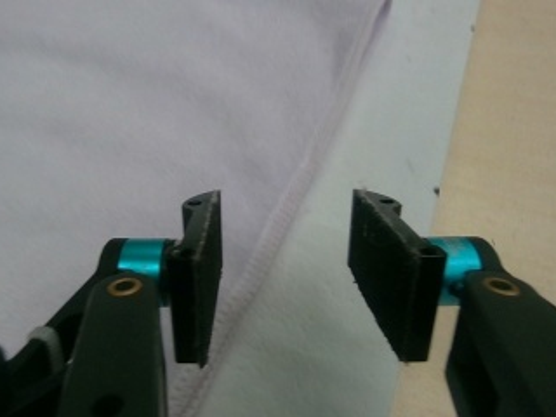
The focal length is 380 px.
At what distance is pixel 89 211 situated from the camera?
0.503 ft

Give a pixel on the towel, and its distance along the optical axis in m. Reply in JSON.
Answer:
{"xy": [54, 105], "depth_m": 0.193}

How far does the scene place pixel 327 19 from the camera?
23.3cm

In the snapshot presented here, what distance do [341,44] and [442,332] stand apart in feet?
0.536

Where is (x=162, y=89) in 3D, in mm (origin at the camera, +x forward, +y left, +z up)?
(198, 62, 64)

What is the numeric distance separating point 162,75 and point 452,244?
0.179 metres

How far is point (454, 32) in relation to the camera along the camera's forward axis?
0.735 feet

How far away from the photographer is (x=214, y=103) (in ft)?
0.627

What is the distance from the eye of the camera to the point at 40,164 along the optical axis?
16.9 cm

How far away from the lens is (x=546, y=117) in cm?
20.9

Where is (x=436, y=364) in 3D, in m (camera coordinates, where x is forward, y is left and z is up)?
(0.120, -0.048, -0.048)

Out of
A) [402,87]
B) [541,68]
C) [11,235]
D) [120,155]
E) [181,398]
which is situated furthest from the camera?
[541,68]

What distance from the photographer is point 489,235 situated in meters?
0.168

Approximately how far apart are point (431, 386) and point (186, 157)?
0.426 feet

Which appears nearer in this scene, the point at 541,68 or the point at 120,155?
the point at 120,155

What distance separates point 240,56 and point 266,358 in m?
0.165

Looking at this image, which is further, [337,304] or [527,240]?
[527,240]

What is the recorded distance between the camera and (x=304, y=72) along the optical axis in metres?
0.204
